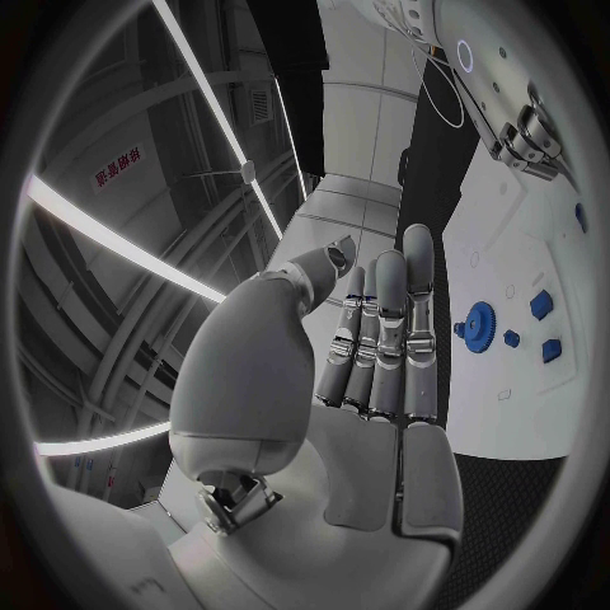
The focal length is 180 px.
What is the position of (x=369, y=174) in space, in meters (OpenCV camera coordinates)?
(0.576, -0.986, 1.407)

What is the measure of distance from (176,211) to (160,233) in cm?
27.1

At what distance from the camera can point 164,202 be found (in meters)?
1.402

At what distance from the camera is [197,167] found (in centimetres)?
162.6

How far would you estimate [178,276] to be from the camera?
1228 millimetres

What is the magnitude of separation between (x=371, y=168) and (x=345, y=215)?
50.9 cm

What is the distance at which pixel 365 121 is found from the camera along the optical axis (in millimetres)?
1031

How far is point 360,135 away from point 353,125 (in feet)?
0.298

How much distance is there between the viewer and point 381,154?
3.956 ft

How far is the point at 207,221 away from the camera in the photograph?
1.674m

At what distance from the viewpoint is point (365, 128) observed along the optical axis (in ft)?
3.548

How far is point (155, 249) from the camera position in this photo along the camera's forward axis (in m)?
1.448

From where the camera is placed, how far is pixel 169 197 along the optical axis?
4.717ft

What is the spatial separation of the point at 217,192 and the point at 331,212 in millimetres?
1505

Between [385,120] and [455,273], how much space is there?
1373 millimetres

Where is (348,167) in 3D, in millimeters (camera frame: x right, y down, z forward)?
(382, -1036, 1409)

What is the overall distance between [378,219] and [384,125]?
819 mm

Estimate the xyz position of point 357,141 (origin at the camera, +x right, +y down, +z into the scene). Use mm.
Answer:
(420, -1107, 1189)
